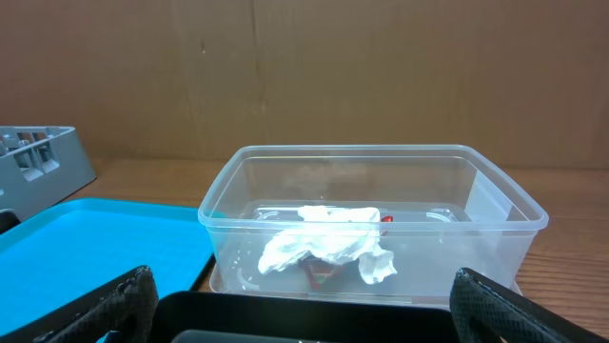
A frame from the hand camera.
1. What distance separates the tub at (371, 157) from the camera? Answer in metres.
0.429 metres
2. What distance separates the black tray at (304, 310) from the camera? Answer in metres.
0.270 metres
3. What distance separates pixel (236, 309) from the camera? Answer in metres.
0.279 metres
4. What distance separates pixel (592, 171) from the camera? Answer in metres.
0.569 metres
